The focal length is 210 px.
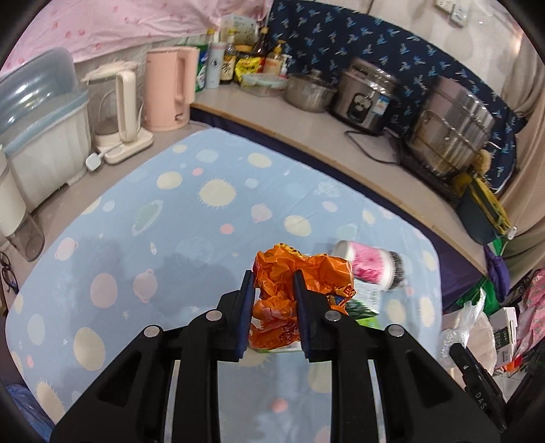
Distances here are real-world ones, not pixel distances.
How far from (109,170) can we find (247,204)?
33.6 cm

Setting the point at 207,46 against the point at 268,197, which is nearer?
the point at 268,197

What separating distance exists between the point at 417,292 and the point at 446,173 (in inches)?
19.14

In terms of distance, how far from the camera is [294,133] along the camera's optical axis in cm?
51.8

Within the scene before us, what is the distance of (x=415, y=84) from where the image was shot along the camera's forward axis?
620 millimetres

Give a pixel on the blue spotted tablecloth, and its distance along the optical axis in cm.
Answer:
(170,239), 26.9 cm

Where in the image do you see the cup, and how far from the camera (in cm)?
(368, 264), 26.6 cm

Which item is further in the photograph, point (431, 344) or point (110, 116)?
point (110, 116)

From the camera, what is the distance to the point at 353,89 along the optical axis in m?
0.582

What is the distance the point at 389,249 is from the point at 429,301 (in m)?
0.143

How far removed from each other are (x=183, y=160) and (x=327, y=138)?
0.392 meters

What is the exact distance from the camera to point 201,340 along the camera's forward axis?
6.0 cm

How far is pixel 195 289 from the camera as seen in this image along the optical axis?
235 mm

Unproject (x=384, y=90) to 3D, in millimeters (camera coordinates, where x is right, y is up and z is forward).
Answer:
(386, 455, 547)

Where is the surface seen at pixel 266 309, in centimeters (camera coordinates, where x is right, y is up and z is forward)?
(-0.3, -4.9, 10.7)

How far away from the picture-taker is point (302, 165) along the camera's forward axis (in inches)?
18.45

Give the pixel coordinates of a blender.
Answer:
(116, 112)

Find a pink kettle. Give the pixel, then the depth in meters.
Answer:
(169, 89), 0.414 meters

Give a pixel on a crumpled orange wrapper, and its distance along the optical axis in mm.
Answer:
(317, 273), 127 mm

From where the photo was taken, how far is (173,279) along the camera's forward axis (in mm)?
234

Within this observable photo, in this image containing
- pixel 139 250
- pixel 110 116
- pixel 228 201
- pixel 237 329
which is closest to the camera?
pixel 237 329

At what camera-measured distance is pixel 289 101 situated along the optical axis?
0.673m
